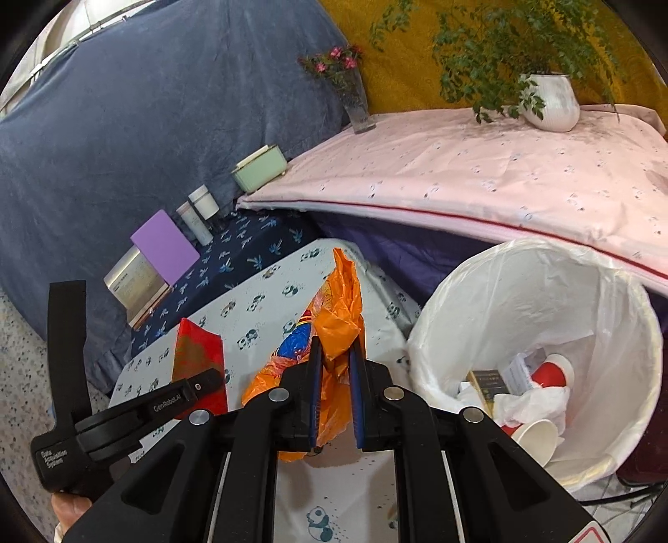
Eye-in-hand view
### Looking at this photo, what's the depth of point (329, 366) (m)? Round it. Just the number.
0.11

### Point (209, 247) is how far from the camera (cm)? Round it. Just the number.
89

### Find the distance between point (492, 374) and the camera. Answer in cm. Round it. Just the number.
33

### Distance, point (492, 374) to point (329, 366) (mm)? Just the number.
342

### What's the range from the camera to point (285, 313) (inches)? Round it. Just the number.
14

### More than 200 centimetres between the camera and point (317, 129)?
no

